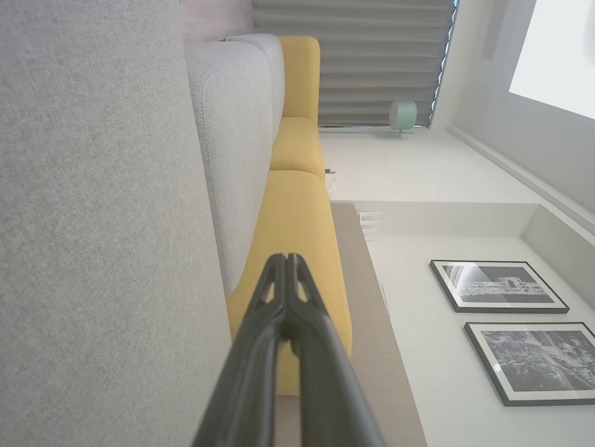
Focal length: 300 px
Question: does the point at x=121, y=95 sit closer to the lens than the point at x=481, y=215 does
Yes or no?
Answer: Yes.

Question: Is the point at x=185, y=351 less than 0.1 m away from where the picture was taken? Yes or no?
Answer: No.

Question: Using depth, how far is the point at x=426, y=18 from the point at x=185, y=351?
Answer: 3.95 m.

Question: Depth reading at the point at x=426, y=18?
Answer: 3.21 m.

